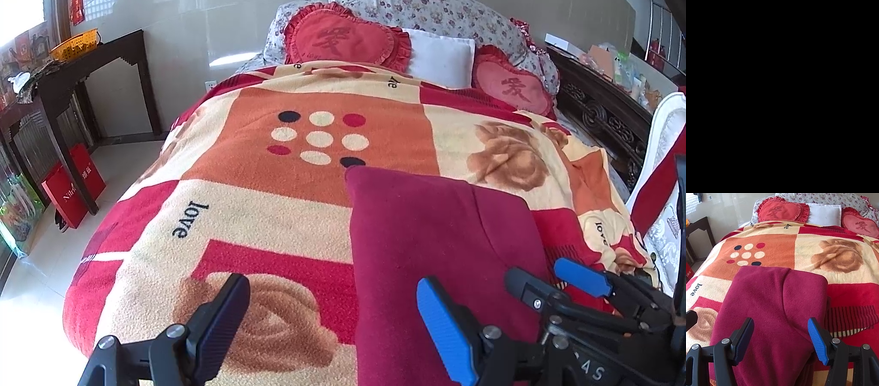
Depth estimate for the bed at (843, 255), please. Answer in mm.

284 millimetres

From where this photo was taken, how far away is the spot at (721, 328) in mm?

149 millimetres

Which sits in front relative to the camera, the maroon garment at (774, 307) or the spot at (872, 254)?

the maroon garment at (774, 307)

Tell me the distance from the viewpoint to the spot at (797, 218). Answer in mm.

661 millimetres

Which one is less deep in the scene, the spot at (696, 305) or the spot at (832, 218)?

the spot at (696, 305)

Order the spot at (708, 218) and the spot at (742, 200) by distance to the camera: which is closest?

the spot at (742, 200)

